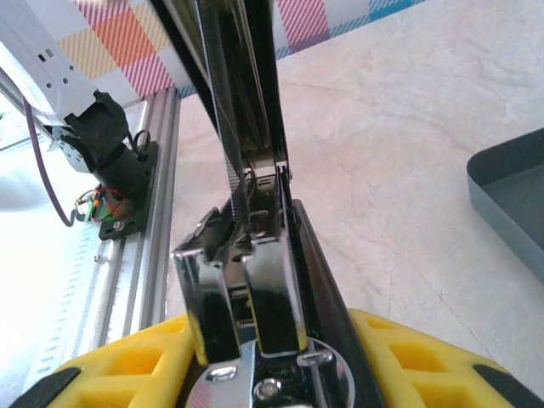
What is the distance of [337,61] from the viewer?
1.870ft

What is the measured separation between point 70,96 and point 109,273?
0.701ft

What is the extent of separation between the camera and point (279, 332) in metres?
0.060

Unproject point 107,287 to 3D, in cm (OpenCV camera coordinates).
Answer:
(-19.2, 9.9, 39.7)

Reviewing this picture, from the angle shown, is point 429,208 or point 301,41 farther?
point 301,41

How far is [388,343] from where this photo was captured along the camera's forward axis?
0.071m

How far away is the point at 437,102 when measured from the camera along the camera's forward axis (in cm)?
42.1

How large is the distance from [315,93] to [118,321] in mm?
418

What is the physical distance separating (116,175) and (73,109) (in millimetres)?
108

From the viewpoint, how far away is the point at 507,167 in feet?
1.015

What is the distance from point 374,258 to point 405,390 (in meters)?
0.266

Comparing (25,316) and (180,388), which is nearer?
(180,388)

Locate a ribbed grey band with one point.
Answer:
(236, 183)

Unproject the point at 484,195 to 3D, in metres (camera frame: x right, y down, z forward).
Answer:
(0.176, -0.008, 0.270)

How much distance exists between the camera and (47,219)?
0.546 meters

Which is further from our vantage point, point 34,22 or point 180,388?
point 34,22

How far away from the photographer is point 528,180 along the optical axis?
306 millimetres

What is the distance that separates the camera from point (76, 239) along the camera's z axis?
48.1cm
